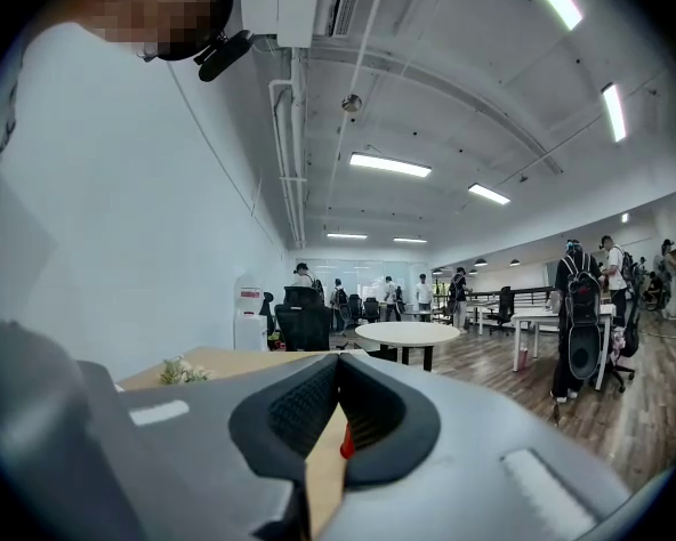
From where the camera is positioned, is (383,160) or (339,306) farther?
(339,306)

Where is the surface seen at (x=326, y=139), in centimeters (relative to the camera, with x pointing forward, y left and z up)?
(248.5, 20.5, 220.7)

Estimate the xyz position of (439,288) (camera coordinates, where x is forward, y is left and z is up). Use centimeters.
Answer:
(505.4, -324.6, -57.5)

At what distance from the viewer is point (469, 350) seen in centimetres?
254.0

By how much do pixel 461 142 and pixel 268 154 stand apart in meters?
3.332

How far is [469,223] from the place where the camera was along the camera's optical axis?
4334 mm

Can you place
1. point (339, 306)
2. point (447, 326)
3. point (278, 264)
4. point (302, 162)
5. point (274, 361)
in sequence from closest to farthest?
point (274, 361)
point (447, 326)
point (302, 162)
point (278, 264)
point (339, 306)

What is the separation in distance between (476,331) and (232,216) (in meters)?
5.703

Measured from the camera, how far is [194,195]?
0.905 metres

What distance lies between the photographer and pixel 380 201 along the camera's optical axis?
4.553m

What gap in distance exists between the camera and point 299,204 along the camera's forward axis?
2980mm

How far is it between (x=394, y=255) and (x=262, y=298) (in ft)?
15.167

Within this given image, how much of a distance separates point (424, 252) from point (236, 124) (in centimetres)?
592.8

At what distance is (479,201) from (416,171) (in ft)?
10.668

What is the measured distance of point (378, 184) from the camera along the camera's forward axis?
3.754m

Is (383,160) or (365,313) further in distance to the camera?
(365,313)

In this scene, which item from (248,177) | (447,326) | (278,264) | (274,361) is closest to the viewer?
(274,361)

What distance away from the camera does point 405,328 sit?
1.635m

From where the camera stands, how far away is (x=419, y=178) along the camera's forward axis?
3.411 m

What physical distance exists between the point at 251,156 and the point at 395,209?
427.4 centimetres

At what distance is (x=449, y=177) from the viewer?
126.14 inches

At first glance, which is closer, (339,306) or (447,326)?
(447,326)

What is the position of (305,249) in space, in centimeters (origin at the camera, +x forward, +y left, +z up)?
(519.7, 99.9, 64.7)
